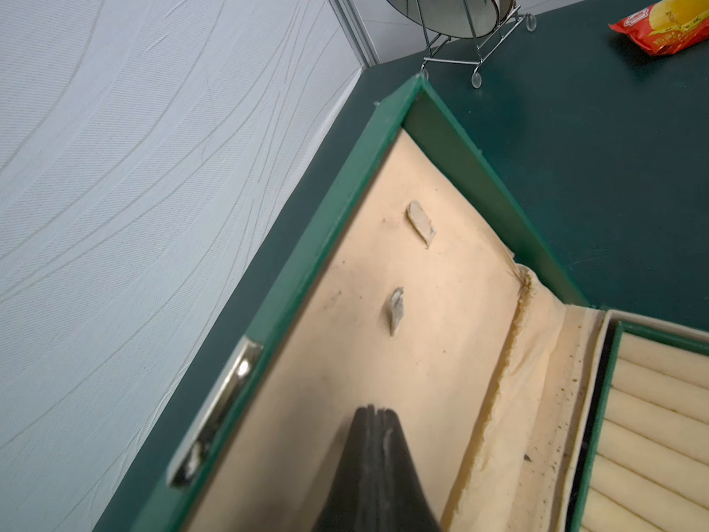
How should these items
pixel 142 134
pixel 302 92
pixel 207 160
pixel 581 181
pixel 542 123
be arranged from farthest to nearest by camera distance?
pixel 302 92 → pixel 207 160 → pixel 142 134 → pixel 542 123 → pixel 581 181

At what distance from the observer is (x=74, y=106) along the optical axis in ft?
1.154

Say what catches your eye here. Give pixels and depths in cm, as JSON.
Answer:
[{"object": "lid", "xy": [440, 299], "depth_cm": 12.5}]

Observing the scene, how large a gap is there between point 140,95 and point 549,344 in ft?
1.666

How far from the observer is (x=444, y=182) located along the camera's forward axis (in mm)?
122

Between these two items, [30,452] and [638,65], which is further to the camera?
[30,452]

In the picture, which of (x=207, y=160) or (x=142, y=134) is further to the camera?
(x=207, y=160)

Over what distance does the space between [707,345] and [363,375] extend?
0.585ft

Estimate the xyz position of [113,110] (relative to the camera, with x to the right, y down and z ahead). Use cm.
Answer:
(-28.6, -17.4, 37.5)

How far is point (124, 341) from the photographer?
39.7 cm

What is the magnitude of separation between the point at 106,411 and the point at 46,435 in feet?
0.161

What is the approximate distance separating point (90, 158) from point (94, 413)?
0.279 m

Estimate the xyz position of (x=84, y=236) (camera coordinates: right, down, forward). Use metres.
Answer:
(-0.304, -0.032, 0.363)

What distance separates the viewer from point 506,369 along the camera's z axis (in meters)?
0.143

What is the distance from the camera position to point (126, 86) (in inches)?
15.07

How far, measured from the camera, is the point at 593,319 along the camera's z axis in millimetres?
169

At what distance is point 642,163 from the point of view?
24.6 centimetres

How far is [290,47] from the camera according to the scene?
21.73 inches
